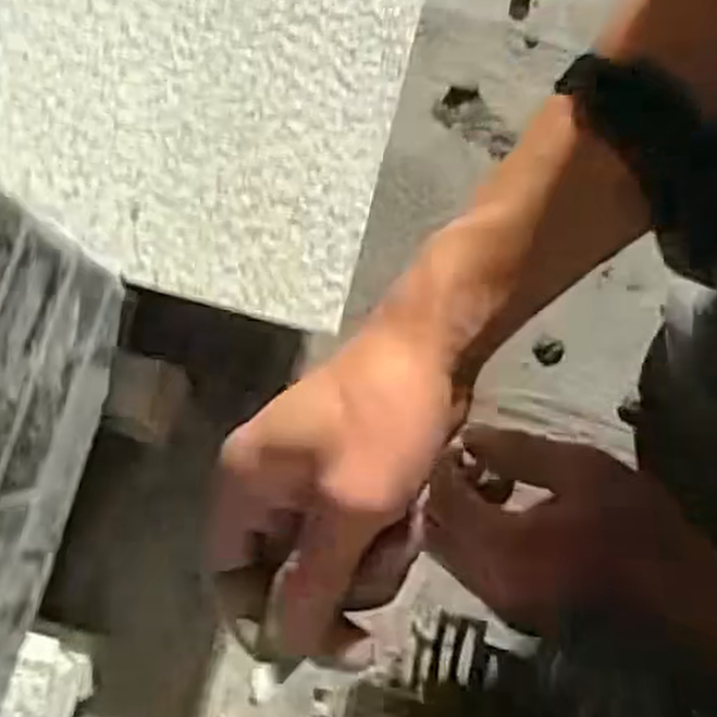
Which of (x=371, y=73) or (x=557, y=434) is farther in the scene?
(x=557, y=434)

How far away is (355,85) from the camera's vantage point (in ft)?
1.449

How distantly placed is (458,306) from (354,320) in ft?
0.654

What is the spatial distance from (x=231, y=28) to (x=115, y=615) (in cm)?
34.4

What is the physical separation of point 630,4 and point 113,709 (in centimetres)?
54.6

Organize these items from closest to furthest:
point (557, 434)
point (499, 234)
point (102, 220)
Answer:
1. point (499, 234)
2. point (102, 220)
3. point (557, 434)

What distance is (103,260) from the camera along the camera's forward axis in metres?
0.423

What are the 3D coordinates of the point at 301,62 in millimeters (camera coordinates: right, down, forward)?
(-32, -166, 440)

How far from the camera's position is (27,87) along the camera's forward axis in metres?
0.427

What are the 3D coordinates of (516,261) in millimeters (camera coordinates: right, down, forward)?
(63, -41, 337)

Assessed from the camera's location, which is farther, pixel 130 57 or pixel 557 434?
pixel 557 434

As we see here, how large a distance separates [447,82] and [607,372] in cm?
21.4

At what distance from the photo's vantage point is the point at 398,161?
535 millimetres

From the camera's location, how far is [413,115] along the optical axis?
537 millimetres

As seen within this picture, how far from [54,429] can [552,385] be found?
0.302 metres

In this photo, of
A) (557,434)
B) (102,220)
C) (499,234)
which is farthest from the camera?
(557,434)

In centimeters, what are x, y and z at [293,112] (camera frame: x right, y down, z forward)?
(-3.6, -13.5, 43.6)

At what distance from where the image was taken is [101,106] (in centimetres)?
42.9

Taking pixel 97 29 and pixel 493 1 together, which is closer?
pixel 97 29

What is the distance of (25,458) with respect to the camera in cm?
35.1

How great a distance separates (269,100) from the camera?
17.16 inches

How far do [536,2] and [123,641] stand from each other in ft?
1.596

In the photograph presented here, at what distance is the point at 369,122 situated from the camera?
1.431 ft
